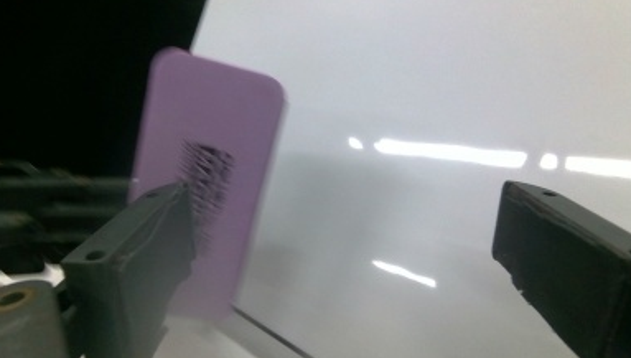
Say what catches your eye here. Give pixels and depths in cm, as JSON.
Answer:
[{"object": "glossy board", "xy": [460, 101], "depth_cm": 17.6}, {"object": "eraser", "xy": [213, 182], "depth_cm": 14.3}]

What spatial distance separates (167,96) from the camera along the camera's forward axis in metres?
0.134

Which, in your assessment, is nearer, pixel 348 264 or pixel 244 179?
pixel 244 179

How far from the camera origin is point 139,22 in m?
1.158

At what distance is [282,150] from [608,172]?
0.546 ft

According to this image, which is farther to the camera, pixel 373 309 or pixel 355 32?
pixel 355 32

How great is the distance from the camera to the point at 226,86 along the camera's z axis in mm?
134

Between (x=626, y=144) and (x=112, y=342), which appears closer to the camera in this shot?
(x=112, y=342)

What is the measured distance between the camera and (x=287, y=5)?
0.873 feet

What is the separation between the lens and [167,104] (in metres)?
0.135

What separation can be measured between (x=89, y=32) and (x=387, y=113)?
116.8 cm

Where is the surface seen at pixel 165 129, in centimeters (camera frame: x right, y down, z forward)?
(-5.8, -1.9, 13.8)

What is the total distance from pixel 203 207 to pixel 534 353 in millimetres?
141

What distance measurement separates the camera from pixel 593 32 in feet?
0.494

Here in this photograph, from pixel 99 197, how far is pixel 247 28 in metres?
0.186

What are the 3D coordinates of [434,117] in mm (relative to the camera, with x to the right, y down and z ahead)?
(60, -31, 181)

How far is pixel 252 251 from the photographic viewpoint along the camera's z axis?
23.1 centimetres

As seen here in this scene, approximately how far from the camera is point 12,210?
0.160 metres
